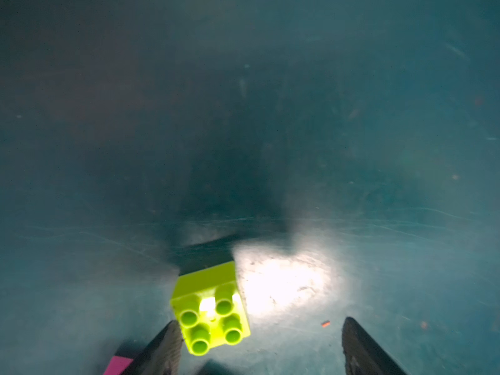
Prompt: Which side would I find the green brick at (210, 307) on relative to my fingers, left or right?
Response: For the green brick at (210, 307), it's left.

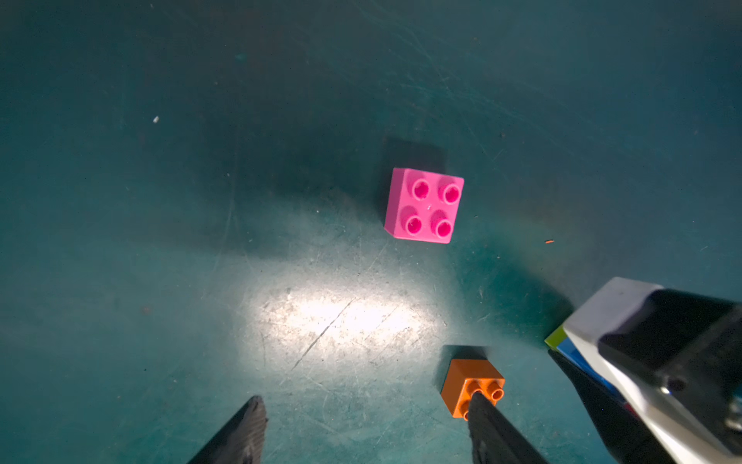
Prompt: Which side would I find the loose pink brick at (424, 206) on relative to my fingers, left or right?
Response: For the loose pink brick at (424, 206), it's right.

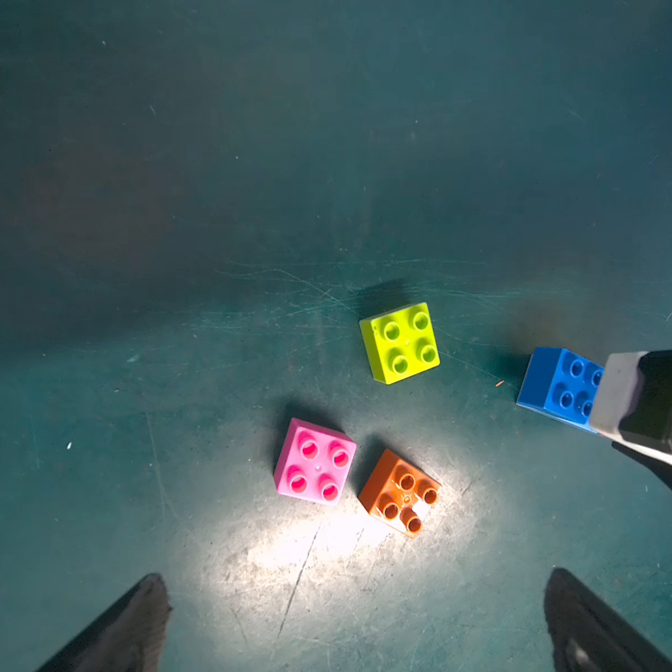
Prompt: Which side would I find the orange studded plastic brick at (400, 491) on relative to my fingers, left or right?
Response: For the orange studded plastic brick at (400, 491), it's right.

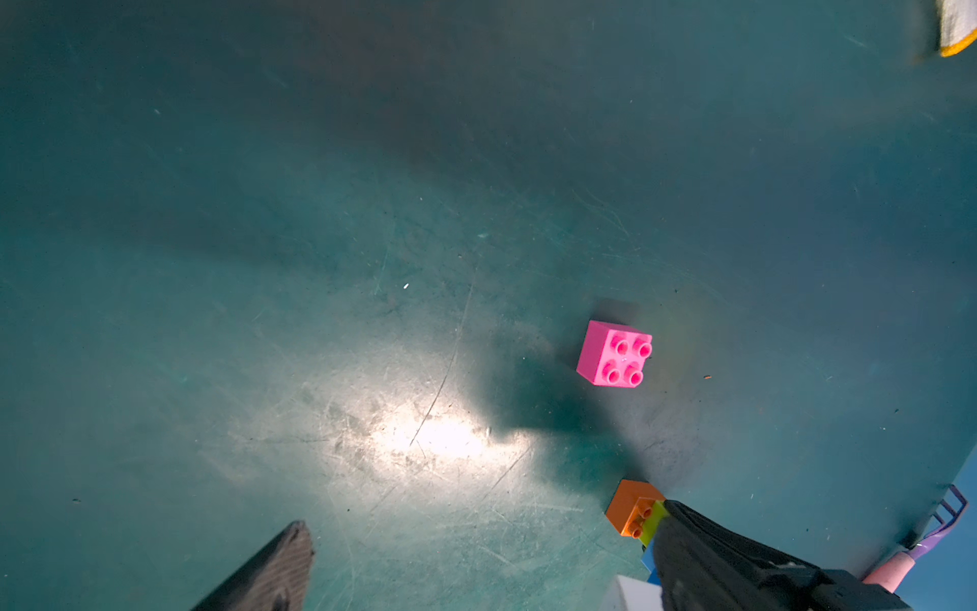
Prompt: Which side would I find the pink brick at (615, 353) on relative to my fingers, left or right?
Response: For the pink brick at (615, 353), it's right.

